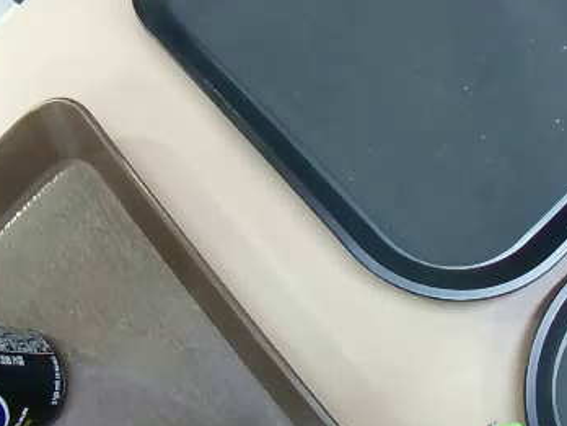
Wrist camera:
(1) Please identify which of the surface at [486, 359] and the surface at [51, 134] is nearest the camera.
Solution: surface at [486, 359]
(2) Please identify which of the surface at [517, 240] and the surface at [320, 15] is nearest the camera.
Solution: surface at [517, 240]
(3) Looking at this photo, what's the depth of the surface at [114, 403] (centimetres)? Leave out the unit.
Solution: 24.8
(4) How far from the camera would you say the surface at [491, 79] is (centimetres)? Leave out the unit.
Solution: 25.0
